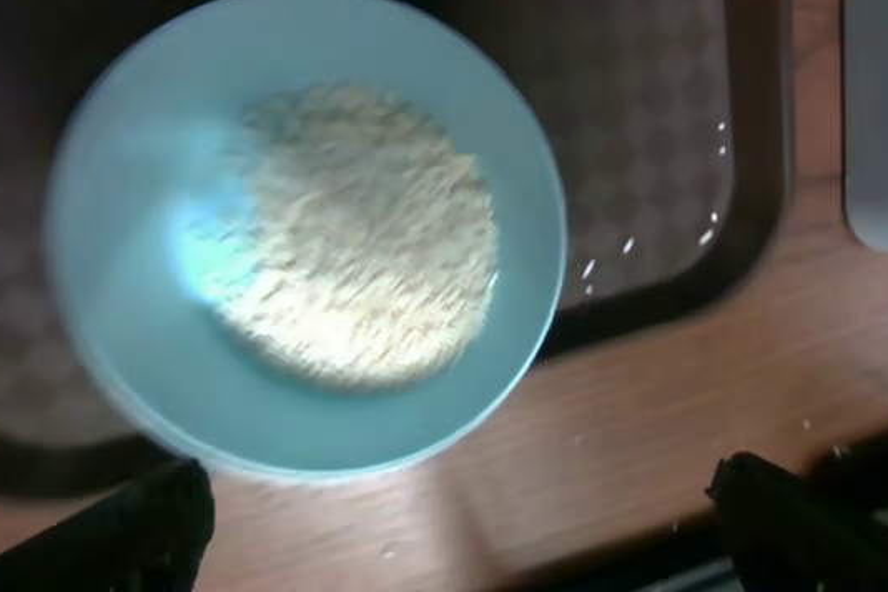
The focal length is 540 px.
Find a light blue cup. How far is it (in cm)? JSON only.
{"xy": [143, 175], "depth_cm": 13.7}
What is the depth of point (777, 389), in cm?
23.8
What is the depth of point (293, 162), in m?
0.164
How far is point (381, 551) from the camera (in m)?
0.213
